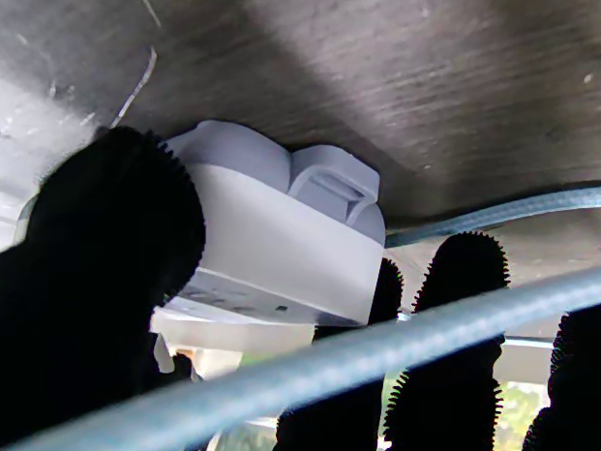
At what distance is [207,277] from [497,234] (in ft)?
0.24

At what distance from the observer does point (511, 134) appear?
83 mm

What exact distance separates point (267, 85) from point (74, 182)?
1.24 inches

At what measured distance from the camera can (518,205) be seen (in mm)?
103

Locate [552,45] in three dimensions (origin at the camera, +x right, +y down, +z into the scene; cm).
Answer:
(3.1, -2.2, 6.2)

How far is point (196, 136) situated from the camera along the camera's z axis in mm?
98

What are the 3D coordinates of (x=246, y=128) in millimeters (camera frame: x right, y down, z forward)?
(-9, -17, 101)

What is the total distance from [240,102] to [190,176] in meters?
0.02

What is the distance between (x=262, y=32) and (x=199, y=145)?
0.086ft

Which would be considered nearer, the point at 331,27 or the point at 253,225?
the point at 331,27

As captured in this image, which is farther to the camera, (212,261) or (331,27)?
(212,261)

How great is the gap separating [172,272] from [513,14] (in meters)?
0.06

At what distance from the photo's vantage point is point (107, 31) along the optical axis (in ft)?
0.28

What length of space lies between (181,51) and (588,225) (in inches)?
3.42

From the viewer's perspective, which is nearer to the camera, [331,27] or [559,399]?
[331,27]

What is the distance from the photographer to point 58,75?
0.10 meters

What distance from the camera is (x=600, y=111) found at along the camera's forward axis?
0.07m

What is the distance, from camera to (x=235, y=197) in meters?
0.09

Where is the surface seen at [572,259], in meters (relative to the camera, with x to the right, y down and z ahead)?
(0.073, 0.009, 0.132)

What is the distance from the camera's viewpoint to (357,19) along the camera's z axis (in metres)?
0.07

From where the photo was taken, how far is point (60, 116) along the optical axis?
0.12 meters
